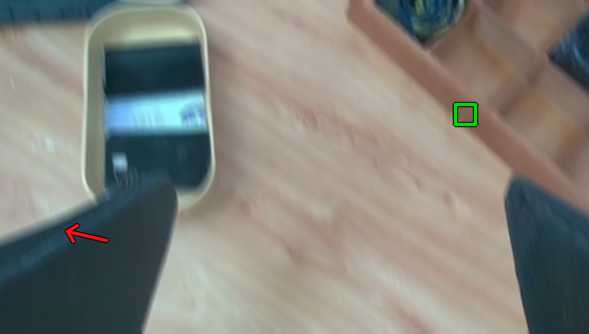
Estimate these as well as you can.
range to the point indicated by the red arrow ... 10.8cm
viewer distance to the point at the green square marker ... 52.1cm
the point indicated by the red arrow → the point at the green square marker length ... 46.4cm
